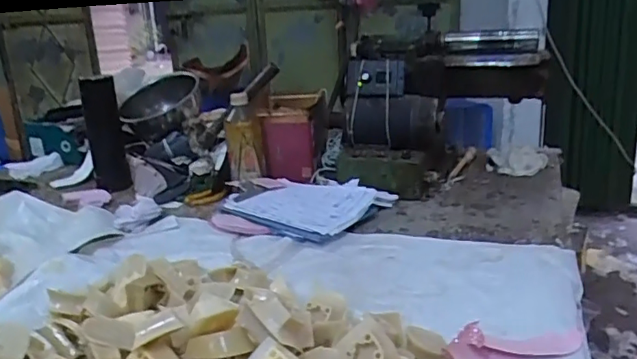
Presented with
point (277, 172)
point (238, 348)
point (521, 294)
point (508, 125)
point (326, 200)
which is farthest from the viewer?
point (508, 125)

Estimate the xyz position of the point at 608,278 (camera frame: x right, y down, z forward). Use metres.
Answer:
(1.042, 0.355, 1.958)

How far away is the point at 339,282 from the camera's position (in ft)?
2.117

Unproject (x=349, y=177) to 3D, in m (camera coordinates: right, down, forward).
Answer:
(0.052, -0.003, 0.906)

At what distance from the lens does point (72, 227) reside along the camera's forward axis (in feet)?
2.845

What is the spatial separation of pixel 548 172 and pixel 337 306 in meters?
0.623

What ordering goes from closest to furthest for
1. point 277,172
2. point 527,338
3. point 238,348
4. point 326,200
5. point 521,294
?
point 238,348
point 527,338
point 521,294
point 326,200
point 277,172

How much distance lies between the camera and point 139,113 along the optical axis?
1.194 m

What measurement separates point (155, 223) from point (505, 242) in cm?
52.3

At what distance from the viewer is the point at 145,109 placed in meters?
1.181

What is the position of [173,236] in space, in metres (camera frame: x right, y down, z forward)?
(-0.218, 0.085, 0.819)

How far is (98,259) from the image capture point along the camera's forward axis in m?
0.724

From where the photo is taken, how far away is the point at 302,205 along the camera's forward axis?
82.5 centimetres

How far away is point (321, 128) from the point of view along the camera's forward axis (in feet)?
3.335

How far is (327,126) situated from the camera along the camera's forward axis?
102.3 cm

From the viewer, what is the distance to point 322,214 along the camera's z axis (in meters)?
0.815

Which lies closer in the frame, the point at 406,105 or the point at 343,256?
the point at 343,256

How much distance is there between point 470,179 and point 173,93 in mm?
627

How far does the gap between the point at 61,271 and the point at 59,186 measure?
489mm

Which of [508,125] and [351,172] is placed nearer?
[351,172]

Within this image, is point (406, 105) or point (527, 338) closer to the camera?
point (527, 338)

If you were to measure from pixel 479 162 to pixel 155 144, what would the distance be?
2.121 feet

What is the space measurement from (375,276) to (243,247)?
196 mm
